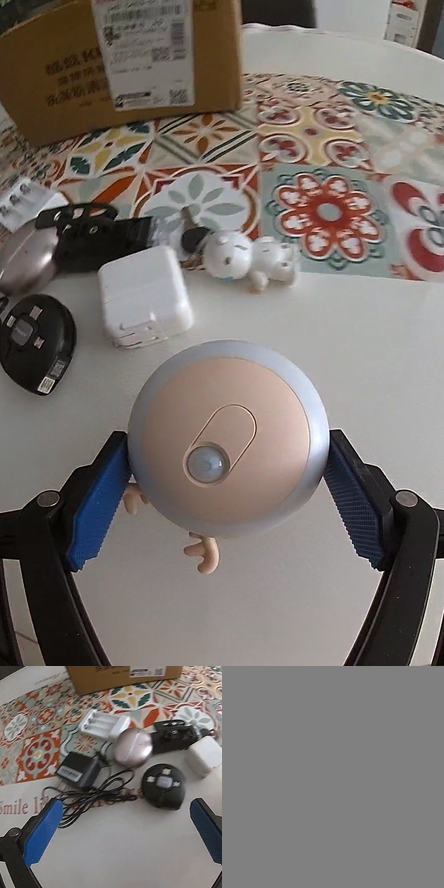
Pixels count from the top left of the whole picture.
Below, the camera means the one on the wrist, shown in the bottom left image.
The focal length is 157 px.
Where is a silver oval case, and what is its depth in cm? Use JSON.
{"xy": [134, 748], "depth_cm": 20.0}
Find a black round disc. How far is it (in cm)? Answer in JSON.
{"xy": [163, 786], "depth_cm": 17.2}
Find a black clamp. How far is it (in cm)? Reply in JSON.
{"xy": [175, 735], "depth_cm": 20.4}
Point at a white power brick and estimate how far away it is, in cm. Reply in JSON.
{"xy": [206, 757], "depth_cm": 18.1}
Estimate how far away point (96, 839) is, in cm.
17.4
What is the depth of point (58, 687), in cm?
36.0
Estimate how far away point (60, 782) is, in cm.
21.9
